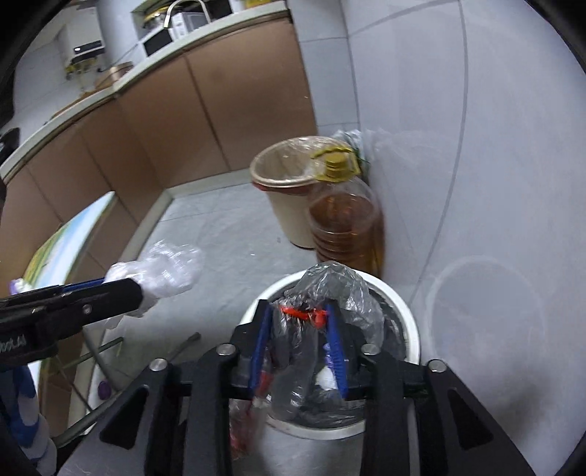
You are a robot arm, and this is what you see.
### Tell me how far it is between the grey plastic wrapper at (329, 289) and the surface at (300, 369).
0.049 m

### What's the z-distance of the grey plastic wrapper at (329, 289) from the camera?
0.128 m

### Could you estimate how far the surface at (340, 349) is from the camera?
0.077 m

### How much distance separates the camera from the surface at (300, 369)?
0.111 m

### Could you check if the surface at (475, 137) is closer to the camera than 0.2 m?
Yep

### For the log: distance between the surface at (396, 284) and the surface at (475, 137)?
0.333 m

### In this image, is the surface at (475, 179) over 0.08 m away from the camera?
Yep

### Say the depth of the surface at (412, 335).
0.245 m

